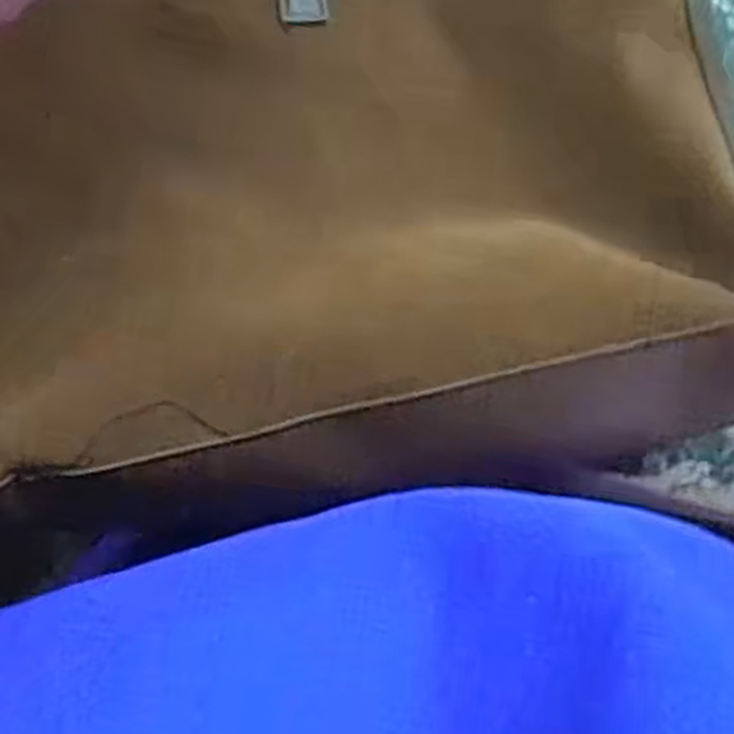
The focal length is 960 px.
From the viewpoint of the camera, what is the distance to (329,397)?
32.7cm

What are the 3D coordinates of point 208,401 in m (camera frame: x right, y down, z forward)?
(-0.053, 0.011, 0.326)

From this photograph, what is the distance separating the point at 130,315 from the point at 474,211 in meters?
0.138

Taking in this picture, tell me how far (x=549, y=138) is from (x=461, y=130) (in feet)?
0.117

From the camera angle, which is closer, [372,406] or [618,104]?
[372,406]

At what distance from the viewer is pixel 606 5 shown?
39.7 centimetres

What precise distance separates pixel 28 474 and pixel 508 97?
0.767ft

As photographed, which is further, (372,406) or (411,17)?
(411,17)

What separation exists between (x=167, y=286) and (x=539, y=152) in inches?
6.19

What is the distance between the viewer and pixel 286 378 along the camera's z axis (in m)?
0.331

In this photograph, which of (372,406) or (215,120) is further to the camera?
(215,120)

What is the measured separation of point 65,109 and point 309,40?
0.334 ft

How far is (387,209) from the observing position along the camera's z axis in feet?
1.222

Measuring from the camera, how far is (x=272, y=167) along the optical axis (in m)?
0.369

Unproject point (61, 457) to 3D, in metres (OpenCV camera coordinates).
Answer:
(-0.101, 0.029, 0.321)

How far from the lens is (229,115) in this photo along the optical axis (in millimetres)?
371

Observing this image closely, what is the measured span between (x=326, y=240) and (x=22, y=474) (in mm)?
135

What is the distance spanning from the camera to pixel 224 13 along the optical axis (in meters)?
0.379

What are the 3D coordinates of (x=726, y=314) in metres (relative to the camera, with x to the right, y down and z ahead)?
(0.127, -0.019, 0.339)

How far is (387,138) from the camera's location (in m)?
0.381

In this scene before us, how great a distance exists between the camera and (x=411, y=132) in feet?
1.255
